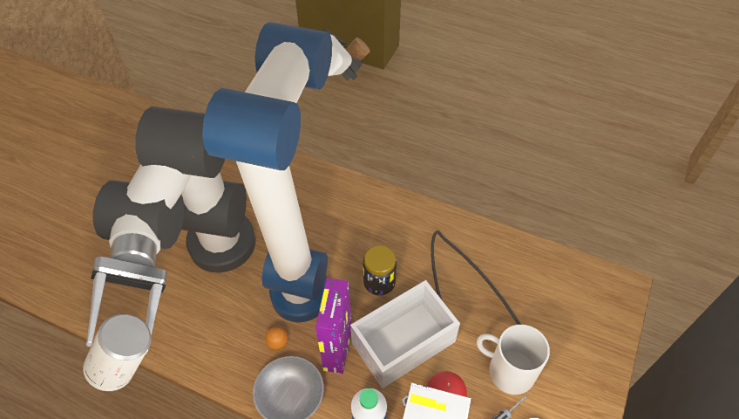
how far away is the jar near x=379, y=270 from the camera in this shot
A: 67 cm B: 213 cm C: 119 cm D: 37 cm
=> C
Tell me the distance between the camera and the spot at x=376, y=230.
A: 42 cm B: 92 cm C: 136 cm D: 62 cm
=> C
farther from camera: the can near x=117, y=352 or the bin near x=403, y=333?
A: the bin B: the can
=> A
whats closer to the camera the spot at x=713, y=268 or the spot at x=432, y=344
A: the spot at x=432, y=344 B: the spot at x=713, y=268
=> A
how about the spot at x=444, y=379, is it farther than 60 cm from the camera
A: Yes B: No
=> A
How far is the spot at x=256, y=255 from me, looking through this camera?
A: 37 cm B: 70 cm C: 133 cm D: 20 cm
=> C
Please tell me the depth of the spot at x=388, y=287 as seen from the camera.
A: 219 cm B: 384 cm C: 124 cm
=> C
